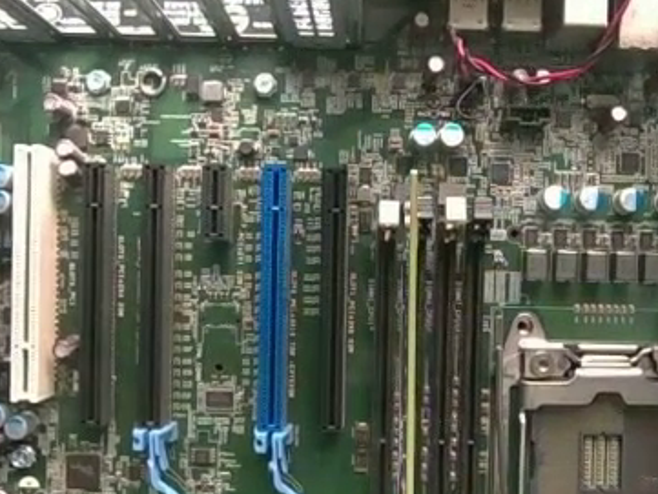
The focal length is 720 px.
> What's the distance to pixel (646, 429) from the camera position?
Close to 0.243 m.
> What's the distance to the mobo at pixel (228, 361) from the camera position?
Close to 0.254 m.
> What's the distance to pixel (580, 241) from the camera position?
Close to 0.249 m.
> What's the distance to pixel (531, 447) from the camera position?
Close to 0.245 m.
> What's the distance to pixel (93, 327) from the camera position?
Close to 0.249 m.
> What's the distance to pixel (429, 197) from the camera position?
Close to 0.251 m.
